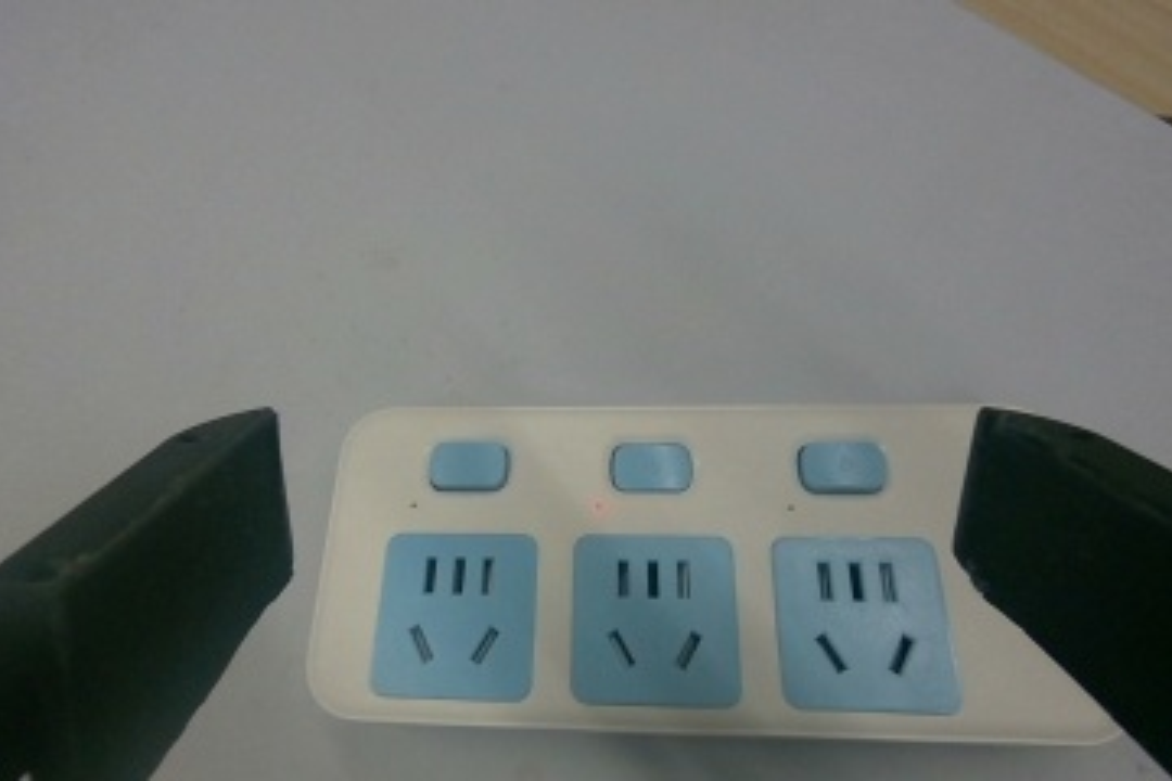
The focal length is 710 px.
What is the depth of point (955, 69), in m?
0.24
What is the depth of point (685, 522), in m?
0.15
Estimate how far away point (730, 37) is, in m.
0.26
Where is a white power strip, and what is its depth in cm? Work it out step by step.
Location: (629, 571)
Endpoints: (712, 732), (718, 407)
Span in the image = √((718 - 712)² + (732 - 407)²) = 325 px
Real span ≈ 6.9 cm
Distance = focal length × real span / span in the image = 710 × 6.9 / 325 = 15.1 cm
